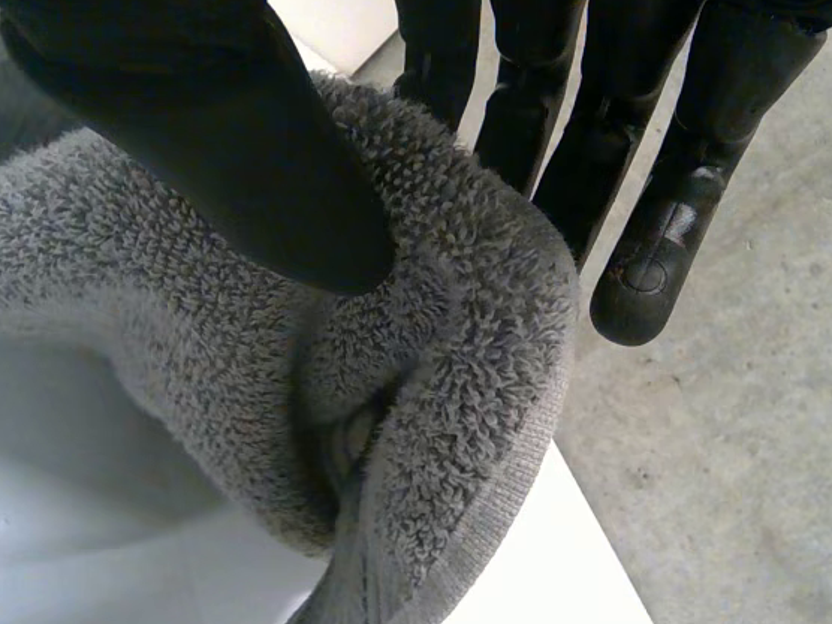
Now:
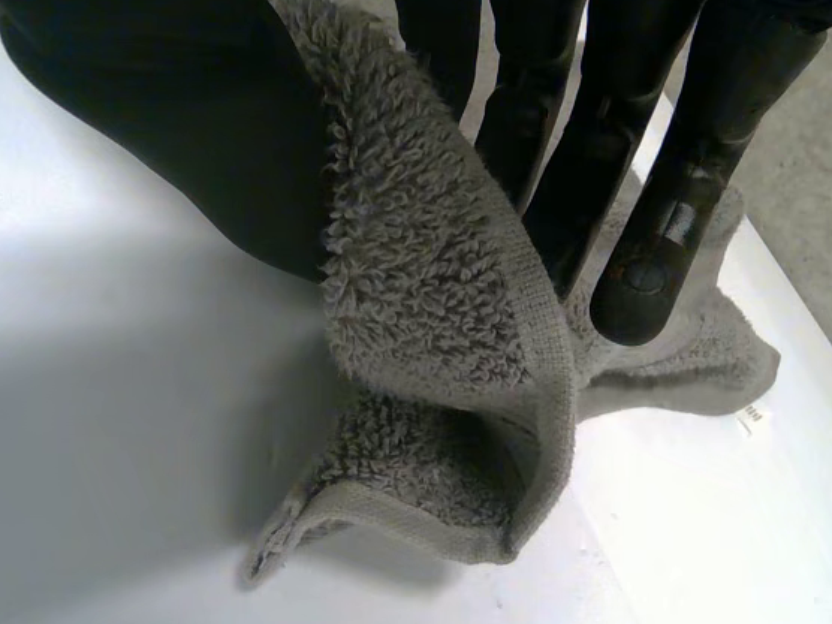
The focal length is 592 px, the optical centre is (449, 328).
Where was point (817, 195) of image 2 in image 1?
[613, 439]
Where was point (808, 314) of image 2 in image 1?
[607, 546]
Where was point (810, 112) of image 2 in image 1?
[606, 369]
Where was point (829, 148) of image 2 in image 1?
[620, 401]
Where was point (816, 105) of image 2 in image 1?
[610, 364]
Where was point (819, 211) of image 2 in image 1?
[614, 453]
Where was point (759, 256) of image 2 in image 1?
[565, 490]
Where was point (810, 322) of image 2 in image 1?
[607, 554]
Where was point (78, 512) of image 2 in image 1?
out of view
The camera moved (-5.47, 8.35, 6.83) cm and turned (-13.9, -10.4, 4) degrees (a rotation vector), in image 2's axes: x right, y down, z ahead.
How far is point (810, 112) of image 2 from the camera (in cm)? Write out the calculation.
Match in image 1: (606, 369)
Lens distortion: small
With the camera's turn undone = (606, 369) rotated by (13.9, 10.4, -4) degrees = (730, 206)
Parallax in y = 206 - 112 = 94 px
Pixels from centre = 206 - 328 = -122 px
Depth = (focal length * move down - pixels from centre * move ahead) / parallax = (592 * 8.35 - (-122) * 6.83) / 94 = (4943.2 - (-833.26)) / 94 = 5776.46 / 94 = 61.5 cm
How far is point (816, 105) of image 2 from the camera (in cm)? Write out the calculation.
Match in image 1: (610, 364)
Lens distortion: small
With the camera's turn undone = (610, 364) rotated by (13.9, 10.4, -4) degrees = (734, 200)
Parallax in y = 200 - 105 = 95 px
Pixels from centre = 200 - 328 = -128 px
Depth = (focal length * move down - pixels from centre * move ahead) / parallax = (592 * 8.35 - (-128) * 6.83) / 95 = (4943.2 - (-874.24)) / 95 = 5817.44 / 95 = 61.2 cm
